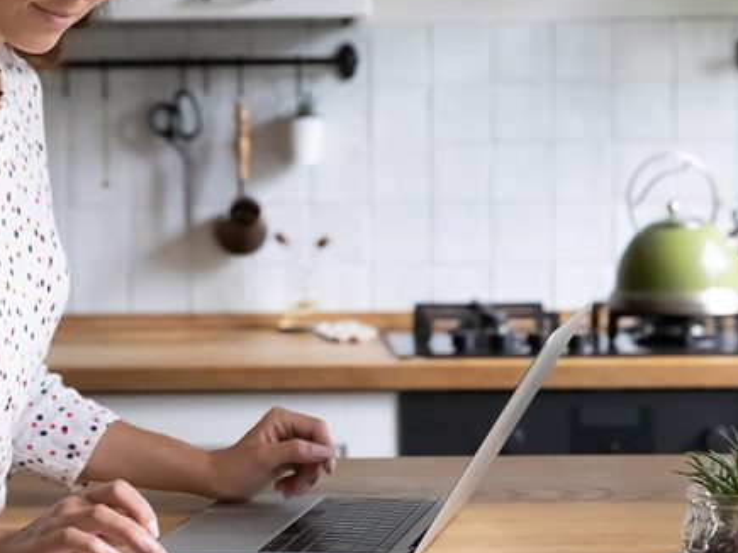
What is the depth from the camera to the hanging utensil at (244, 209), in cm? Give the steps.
Edges: (237, 91), (262, 247)
Real size parallel to the image plane ≈ 31.4 cm
Size in the image = √((262 − 237)² + (247 − 91)²) = 158 px
Focal length ≈ 1840 px
Distance from the camera = focal length × real size ÷ size in the image = 1840 × 31.4 ÷ 158 = 365.7 cm
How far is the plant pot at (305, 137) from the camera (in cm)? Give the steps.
Edges: (307, 115), (307, 166)
Real size parallel to the image plane ≈ 10.1 cm
Size in the image = 166 − 115 = 51 px
Distance from the camera = focal length × real size ÷ size in the image = 1840 × 10.1 ÷ 51 = 364.4 cm
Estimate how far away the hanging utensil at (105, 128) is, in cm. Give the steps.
Edges: (105, 68), (105, 189)
Real size parallel to the image plane ≈ 24.4 cm
Size in the image = 189 − 68 = 121 px
Distance from the camera = focal length × real size ÷ size in the image = 1840 × 24.4 ÷ 121 = 371.0 cm
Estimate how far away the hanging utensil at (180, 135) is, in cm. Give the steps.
Edges: (149, 106), (191, 221)
Real size parallel to the image plane ≈ 24.8 cm
Size in the image = √((191 − 149)² + (221 − 106)²) = 122 px
Distance from the camera = focal length × real size ÷ size in the image = 1840 × 24.8 ÷ 122 = 374.0 cm
